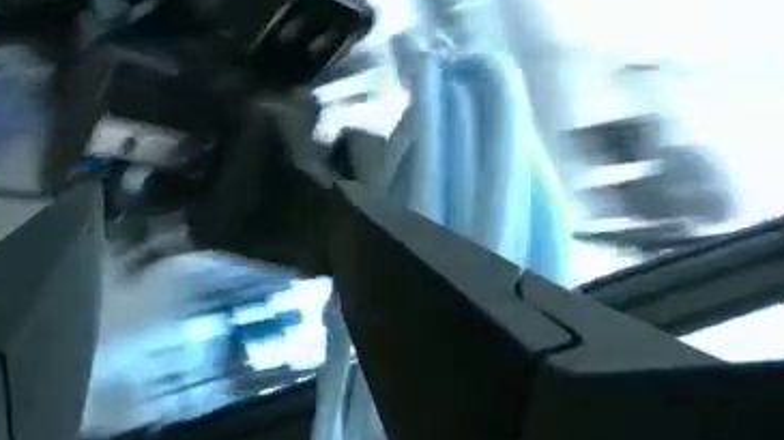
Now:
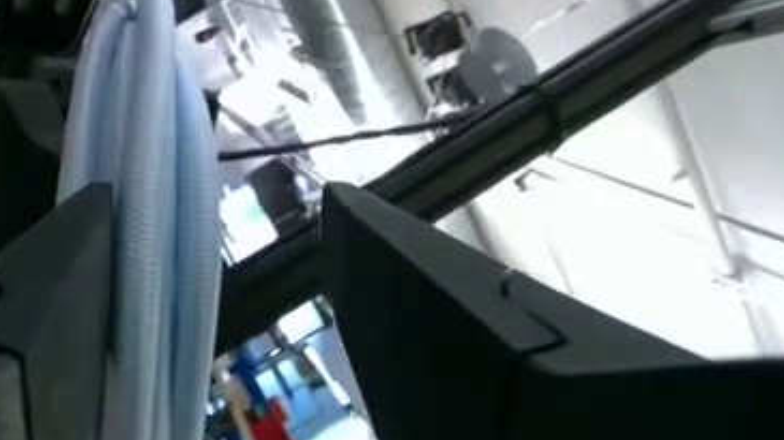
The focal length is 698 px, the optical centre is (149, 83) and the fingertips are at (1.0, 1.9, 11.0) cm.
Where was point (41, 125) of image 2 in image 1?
[303, 151]
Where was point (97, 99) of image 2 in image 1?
[441, 147]
